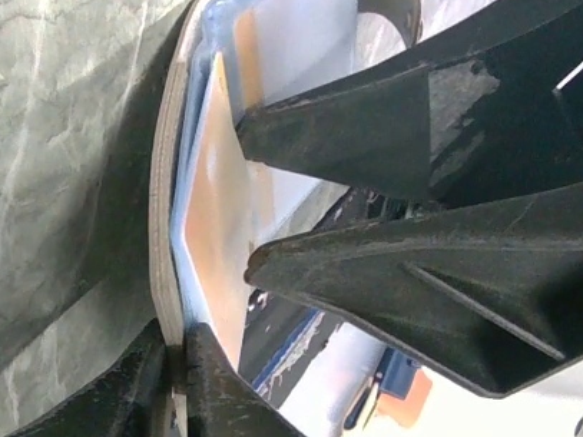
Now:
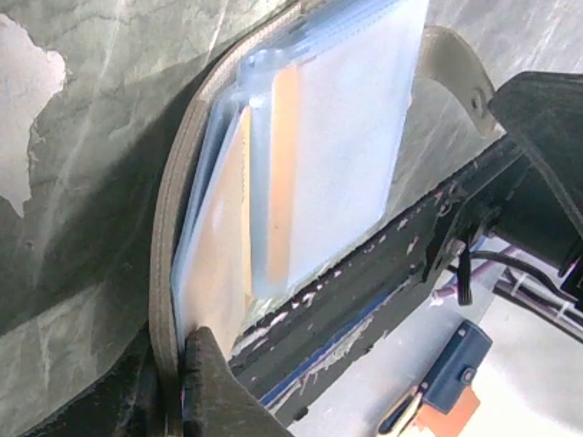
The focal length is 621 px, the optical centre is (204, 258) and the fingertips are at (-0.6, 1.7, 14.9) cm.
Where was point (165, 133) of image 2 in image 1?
[103, 135]
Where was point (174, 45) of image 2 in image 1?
[101, 43]
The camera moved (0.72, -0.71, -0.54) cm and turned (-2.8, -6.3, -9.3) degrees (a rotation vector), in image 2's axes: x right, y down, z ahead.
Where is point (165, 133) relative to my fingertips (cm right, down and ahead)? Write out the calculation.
In image 1: (103, 135)
Lens distortion: small
Without the rotation = (103, 135) rotated by (2.8, 6.3, 9.3) degrees = (195, 95)
Disparity in y = 95 - 133 = -38 px
Pixels from centre = 95 - 258 = -163 px
Depth = (focal length × move down - pixels from centre × move ahead) / disparity = (621 × (-0.71) - (-163) × (-0.54)) / (-38) = (-440.91 - 88.02) / (-38) = -528.93 / (-38) = 13.9 cm
Right of the camera = (x - centre x) × depth / focal length = (165 - 204) × 13.9 / 621 = -0.9 cm
Down from the camera = (y - centre y) × depth / focal length = (133 - 258) × 13.9 / 621 = -2.8 cm
From the fingertips = (right, down, depth) - fingertips = (-0.9, -2.8, 13.9) - (-0.6, 1.7, 14.9) = (-0.3, -4.5, -1.0) cm
Would the fingertips close on that exact spot? no
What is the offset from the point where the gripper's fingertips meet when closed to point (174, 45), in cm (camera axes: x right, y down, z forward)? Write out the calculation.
In image 1: (101, 43)
Lens distortion: small
Without the rotation = (101, 43) rotated by (2.8, 6.3, 9.3) degrees = (207, 2)
Disparity in y = 2 - 45 = -43 px
Pixels from centre = 2 - 258 = -256 px
Depth = (focal length × move down - pixels from centre × move ahead) / disparity = (621 × (-0.71) - (-256) × (-0.54)) / (-43) = (-440.91 - 138.24) / (-43) = -579.15 / (-43) = 13.5 cm
Right of the camera = (x - centre x) × depth / focal length = (174 - 204) × 13.5 / 621 = -0.7 cm
Down from the camera = (y - centre y) × depth / focal length = (45 - 258) × 13.5 / 621 = -4.6 cm
From the fingertips = (right, down, depth) - fingertips = (-0.7, -4.6, 13.5) - (-0.6, 1.7, 14.9) = (-0.1, -6.3, -1.4) cm
Would the fingertips close on that exact spot? no
